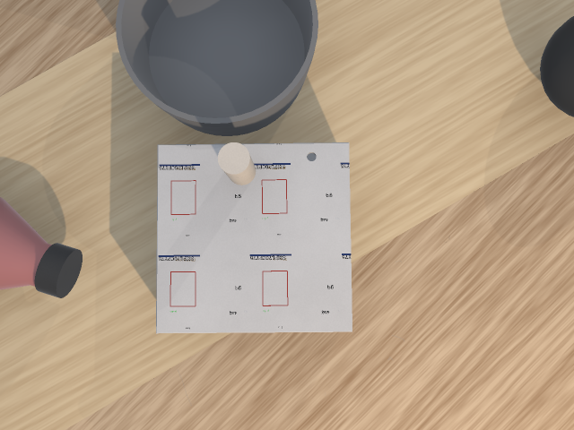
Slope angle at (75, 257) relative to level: 90°
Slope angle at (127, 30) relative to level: 86°
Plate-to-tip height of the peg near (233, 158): 4.2 centimeters
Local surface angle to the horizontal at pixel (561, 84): 76°
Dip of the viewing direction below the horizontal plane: 86°
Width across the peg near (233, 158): 1.6 centimeters
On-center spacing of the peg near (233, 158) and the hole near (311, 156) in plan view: 4.1 centimeters
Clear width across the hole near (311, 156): 0.5 centimeters
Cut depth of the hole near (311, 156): 0.4 centimeters
